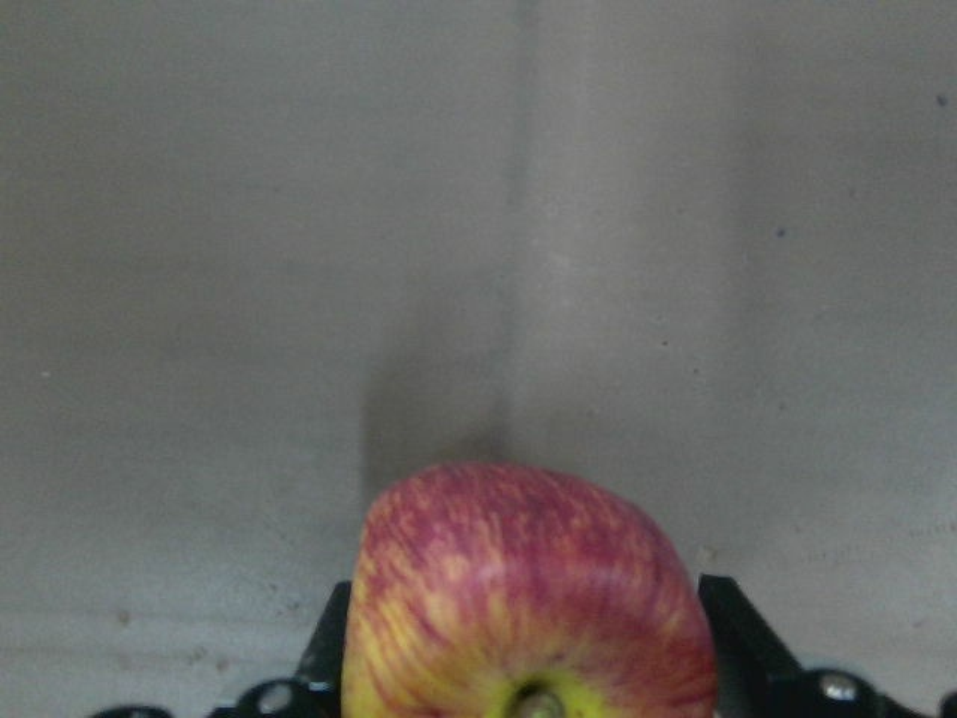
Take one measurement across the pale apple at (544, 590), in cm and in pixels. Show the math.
Actual span ≈ 5.6 cm
Endpoints: (353, 590), (693, 590)
Apparent span = 693 - 353 = 340 px
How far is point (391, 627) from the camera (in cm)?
10.2
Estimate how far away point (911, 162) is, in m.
0.161
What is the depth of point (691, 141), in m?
0.159
